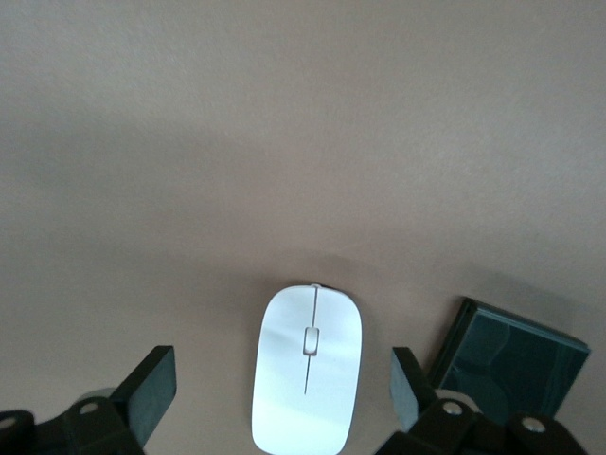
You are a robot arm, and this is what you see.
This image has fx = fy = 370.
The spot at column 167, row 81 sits 19.0 centimetres from the camera.
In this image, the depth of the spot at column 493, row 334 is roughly 19.4 centimetres.
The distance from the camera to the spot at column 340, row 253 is 20.4 centimetres.
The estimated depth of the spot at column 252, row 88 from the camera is 19.0 centimetres.
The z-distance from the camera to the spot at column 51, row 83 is 19.2 centimetres.
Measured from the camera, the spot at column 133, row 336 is 21.6 centimetres away.
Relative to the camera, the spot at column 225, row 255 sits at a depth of 20.6 centimetres.
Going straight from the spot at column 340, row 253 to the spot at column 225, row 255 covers 6.4 centimetres.
